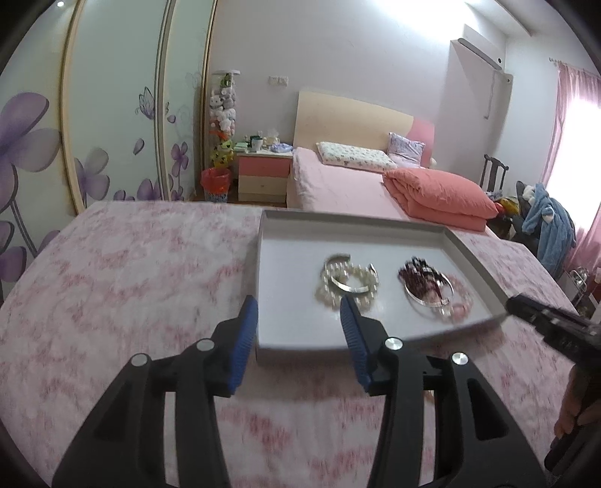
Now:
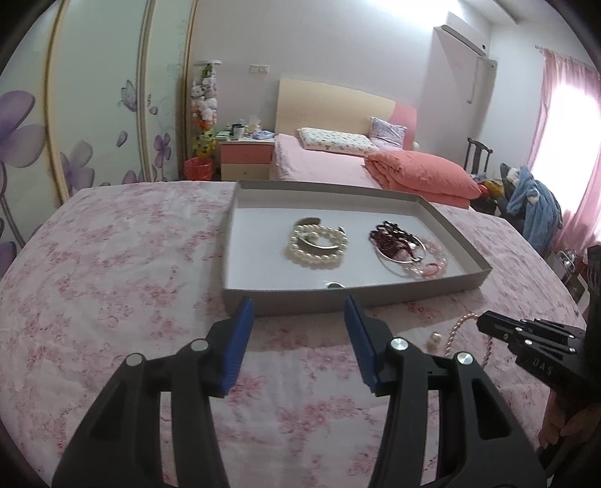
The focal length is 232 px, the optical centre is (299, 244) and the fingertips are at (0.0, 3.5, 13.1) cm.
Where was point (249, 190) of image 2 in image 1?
[275, 220]
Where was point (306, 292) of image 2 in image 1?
[341, 346]
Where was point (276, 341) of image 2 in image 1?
[309, 391]
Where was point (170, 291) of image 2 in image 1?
[194, 334]
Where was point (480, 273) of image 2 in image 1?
[504, 314]
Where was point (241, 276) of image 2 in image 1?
[272, 326]
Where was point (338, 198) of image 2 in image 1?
[366, 231]
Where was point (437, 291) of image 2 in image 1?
[462, 333]
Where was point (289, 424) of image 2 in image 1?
[319, 472]
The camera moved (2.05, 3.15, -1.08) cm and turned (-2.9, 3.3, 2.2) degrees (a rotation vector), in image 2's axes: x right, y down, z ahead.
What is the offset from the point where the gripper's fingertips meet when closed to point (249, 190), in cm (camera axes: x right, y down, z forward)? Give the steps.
In image 1: (275, 220)
Lens distortion: too large to triangulate
Depth by eye ≈ 32.7 cm
Right of the camera ≈ -7.4 cm
Down from the camera ≈ -8.0 cm
Offset = (right, down, depth) - fingertips = (-7.4, -8.0, 32.7) - (0.0, 3.5, 13.1) = (-7.4, -11.5, 19.6) cm
If I closed now, would that point be between the fingertips? no
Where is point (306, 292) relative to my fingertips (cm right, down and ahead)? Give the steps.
In image 1: (341, 346)
Lens distortion: too large to triangulate
Depth by eye ≈ 17.4 cm
Right of the camera = (x - centre x) · depth / focal length = (306 - 299) · 17.4 / 232 = 0.5 cm
Down from the camera = (y - centre y) · depth / focal length = (292 - 244) · 17.4 / 232 = 3.6 cm
Offset = (right, down, depth) - fingertips = (0.5, 3.6, 17.4) - (0.0, 3.5, 13.1) = (0.5, 0.1, 4.3) cm
If I closed now, would that point be between the fingertips? no
